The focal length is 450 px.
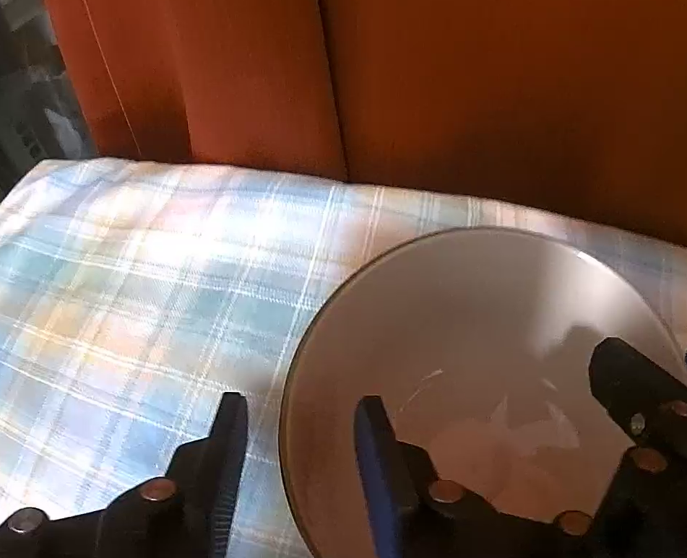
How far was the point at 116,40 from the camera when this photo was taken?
0.219 meters

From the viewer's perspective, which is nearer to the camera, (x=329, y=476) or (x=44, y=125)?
(x=329, y=476)

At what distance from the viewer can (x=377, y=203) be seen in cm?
23.7

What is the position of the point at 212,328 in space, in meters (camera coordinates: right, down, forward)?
(-0.060, 0.023, 0.197)

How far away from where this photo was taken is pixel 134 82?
24.5 centimetres

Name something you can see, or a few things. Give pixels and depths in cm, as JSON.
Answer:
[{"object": "small white bowl", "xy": [473, 335], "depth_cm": 15.3}, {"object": "blue plaid cloth", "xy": [90, 306], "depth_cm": 20.4}]

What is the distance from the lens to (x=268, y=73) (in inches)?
7.86

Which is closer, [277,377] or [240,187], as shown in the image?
[277,377]

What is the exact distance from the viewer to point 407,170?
24.9 centimetres

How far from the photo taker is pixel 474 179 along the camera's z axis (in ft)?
0.801

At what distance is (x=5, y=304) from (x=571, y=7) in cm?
32.7

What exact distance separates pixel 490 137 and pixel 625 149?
0.263ft

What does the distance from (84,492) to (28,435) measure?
4.4cm

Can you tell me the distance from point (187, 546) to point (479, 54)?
0.207 metres

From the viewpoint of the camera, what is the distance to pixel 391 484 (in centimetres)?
7.8

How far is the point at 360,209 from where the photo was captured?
0.769 ft

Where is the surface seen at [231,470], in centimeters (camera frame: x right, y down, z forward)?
(-2.4, 4.2, 8.8)

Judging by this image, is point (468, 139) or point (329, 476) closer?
point (329, 476)
